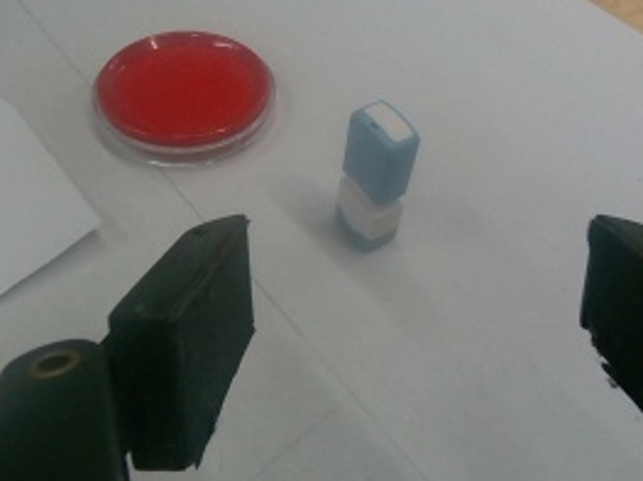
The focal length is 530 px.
is the camera less than 0.11 metres away from the spot at pixel (216, 377)
(Y/N)
Answer: Y
is the camera less than 0.1 metres away from the spot at pixel (512, 198)
(Y/N)
Answer: N
is the camera less than 0.1 metres away from the spot at pixel (64, 96)
(Y/N)
Answer: N
is the camera less than 0.46 metres away from the spot at pixel (578, 28)
(Y/N)
Answer: Y
is the camera less than 0.28 metres away from the spot at pixel (424, 426)
(Y/N)
Answer: Y
